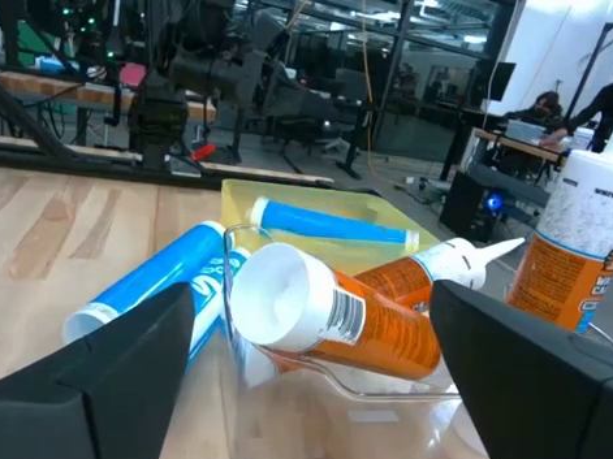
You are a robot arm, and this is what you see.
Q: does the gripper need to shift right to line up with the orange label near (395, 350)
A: Yep
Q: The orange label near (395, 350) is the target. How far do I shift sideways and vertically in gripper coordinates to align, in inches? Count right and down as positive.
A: 2.0, 3.4
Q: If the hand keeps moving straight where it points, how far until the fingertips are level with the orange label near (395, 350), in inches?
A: 3.7
